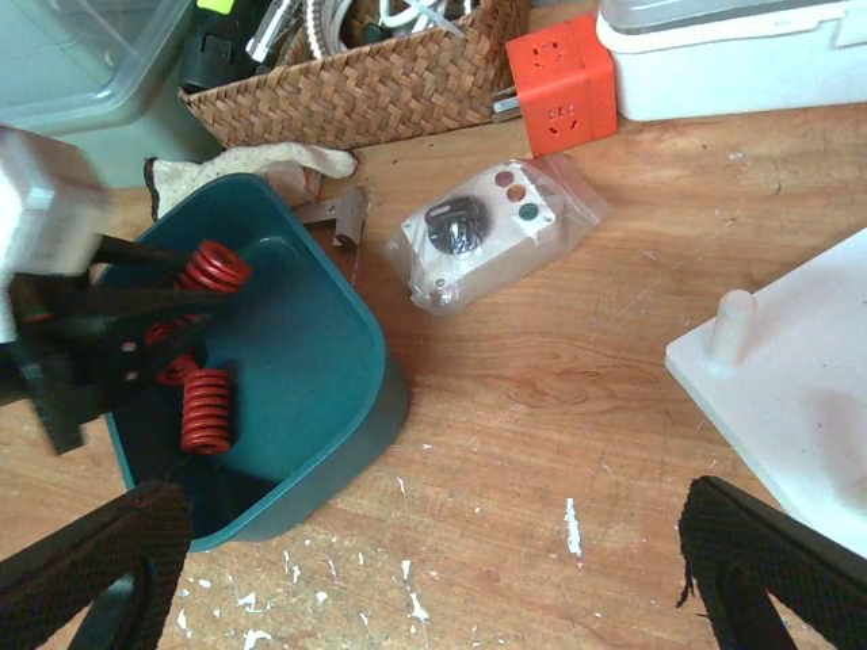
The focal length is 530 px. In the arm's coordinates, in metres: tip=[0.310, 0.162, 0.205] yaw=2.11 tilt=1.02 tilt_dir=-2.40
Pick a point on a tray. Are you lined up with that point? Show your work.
Tray: at (332, 374)
Spot straight below the gripper: (564, 576)
Offset right in the image ~ -0.135 m
Offset up in the image ~ 0.124 m
Image right, in the arm's axes = (cos(yaw), sin(yaw)) = (cos(2.11), sin(2.11)) = (-0.513, 0.858)
Image up, in the arm's axes = (-sin(yaw), cos(yaw)) = (-0.858, -0.513)
Move = offset right * image right + offset up * image up = -0.135 * (-0.513, 0.858) + 0.124 * (-0.858, -0.513) = (-0.037, -0.179) m
Goal = tip + move = (0.310, 0.162) + (-0.037, -0.179) = (0.273, -0.017) m
Length of the move = sqrt((-0.037)**2 + (-0.179)**2) = 0.183 m
Lined up (within 0.02 m)? 0.183 >= 0.02, so no
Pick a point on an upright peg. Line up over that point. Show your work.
Upright peg: at (729, 329)
Spot straight below the gripper: (564, 576)
Offset right in the image ~ 0.086 m
Offset up in the image ~ 0.088 m
Image right, in the arm's axes = (cos(yaw), sin(yaw)) = (cos(2.11), sin(2.11)) = (-0.513, 0.858)
Image up, in the arm's axes = (-sin(yaw), cos(yaw)) = (-0.858, -0.513)
Move = offset right * image right + offset up * image up = 0.086 * (-0.513, 0.858) + 0.088 * (-0.858, -0.513) = (-0.120, 0.029) m
Goal = tip + move = (0.310, 0.162) + (-0.120, 0.029) = (0.190, 0.191) m
Length of the move = sqrt((-0.120)**2 + 0.029**2) = 0.123 m
Lined up before the move (within 0.02 m)? 0.123 >= 0.02, so no
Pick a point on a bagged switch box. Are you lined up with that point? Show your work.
Bagged switch box: at (482, 229)
Spot straight below the gripper: (564, 576)
Offset right in the image ~ -0.019 m
Offset up in the image ~ 0.183 m
Image right, in the arm's axes = (cos(yaw), sin(yaw)) = (cos(2.11), sin(2.11)) = (-0.513, 0.858)
Image up, in the arm's axes = (-sin(yaw), cos(yaw)) = (-0.858, -0.513)
Move = offset right * image right + offset up * image up = -0.019 * (-0.513, 0.858) + 0.183 * (-0.858, -0.513) = (-0.147, -0.110) m
Goal = tip + move = (0.310, 0.162) + (-0.147, -0.110) = (0.163, 0.052) m
Length of the move = sqrt((-0.147)**2 + (-0.110)**2) = 0.184 m
Lined up (within 0.02 m)? 0.184 >= 0.02, so no
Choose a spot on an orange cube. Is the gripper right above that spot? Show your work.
Orange cube: at (560, 80)
Spot straight below the gripper: (564, 576)
Offset right in the image ~ 0.039 m
Offset up in the image ~ 0.270 m
Image right, in the arm's axes = (cos(yaw), sin(yaw)) = (cos(2.11), sin(2.11)) = (-0.513, 0.858)
Image up, in the arm's axes = (-sin(yaw), cos(yaw)) = (-0.858, -0.513)
Move = offset right * image right + offset up * image up = 0.039 * (-0.513, 0.858) + 0.270 * (-0.858, -0.513) = (-0.252, -0.105) m
Goal = tip + move = (0.310, 0.162) + (-0.252, -0.105) = (0.058, 0.057) m
Length of the move = sqrt((-0.252)**2 + (-0.105)**2) = 0.273 m
Lined up (within 0.02 m)? 0.273 >= 0.02, so no
